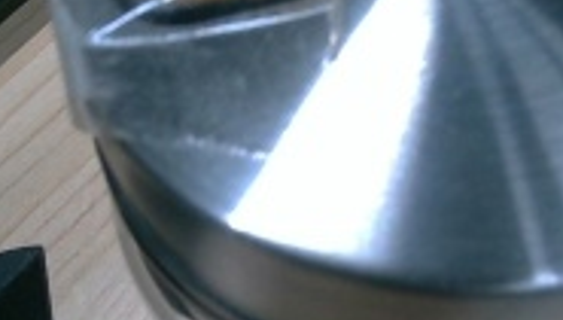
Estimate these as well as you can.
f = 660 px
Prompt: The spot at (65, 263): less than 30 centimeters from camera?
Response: Yes.

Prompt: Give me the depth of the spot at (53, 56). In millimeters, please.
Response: Close to 163 millimeters.

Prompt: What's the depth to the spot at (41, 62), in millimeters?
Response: That's 162 millimeters.

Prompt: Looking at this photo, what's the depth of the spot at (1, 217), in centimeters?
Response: Somewhere near 14.0 centimeters.

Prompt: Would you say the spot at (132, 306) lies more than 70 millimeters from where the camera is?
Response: Yes.

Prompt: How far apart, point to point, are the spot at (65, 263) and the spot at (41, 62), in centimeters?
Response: Roughly 5.3 centimeters.

